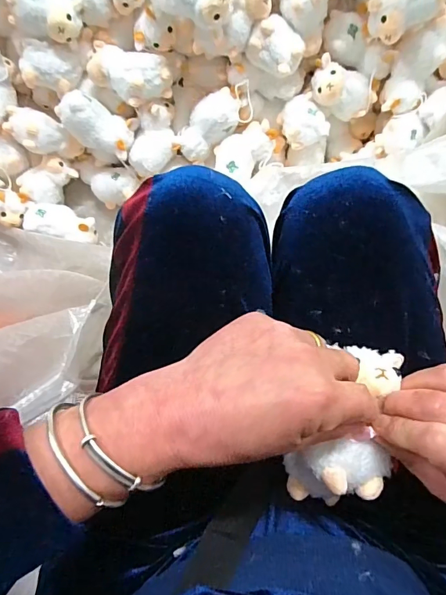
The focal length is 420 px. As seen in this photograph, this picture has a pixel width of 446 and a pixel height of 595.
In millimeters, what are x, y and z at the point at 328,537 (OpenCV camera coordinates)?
(79, 178, 309)

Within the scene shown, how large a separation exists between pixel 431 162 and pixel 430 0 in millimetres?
224

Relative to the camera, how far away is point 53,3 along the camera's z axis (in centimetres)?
58.8

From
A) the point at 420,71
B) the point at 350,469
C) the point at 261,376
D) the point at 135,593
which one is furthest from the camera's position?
the point at 420,71

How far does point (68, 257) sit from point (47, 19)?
338mm

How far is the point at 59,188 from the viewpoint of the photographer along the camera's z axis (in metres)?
0.737

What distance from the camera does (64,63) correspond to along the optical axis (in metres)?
0.634

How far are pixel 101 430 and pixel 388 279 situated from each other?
0.223 meters

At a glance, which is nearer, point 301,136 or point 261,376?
point 261,376

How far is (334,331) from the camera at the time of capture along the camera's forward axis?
1.045 ft

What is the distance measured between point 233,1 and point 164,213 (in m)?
0.445

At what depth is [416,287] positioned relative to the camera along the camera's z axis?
1.031 ft

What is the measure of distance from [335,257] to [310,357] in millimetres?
117

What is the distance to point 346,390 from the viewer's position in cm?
22.7

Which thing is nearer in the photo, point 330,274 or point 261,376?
point 261,376

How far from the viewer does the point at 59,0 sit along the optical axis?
1.951 feet

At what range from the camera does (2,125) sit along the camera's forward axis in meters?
0.679

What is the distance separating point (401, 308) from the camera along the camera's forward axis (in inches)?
12.10

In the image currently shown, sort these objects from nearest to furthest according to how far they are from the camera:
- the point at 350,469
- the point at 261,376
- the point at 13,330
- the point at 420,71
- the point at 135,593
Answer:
1. the point at 261,376
2. the point at 350,469
3. the point at 135,593
4. the point at 13,330
5. the point at 420,71

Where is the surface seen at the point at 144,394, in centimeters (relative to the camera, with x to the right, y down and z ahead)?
(-4.3, 5.3, 22.7)

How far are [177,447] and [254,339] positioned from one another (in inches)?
2.78

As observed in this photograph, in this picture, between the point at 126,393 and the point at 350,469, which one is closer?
the point at 126,393

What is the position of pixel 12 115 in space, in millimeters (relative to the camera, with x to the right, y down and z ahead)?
(-342, -296, 676)
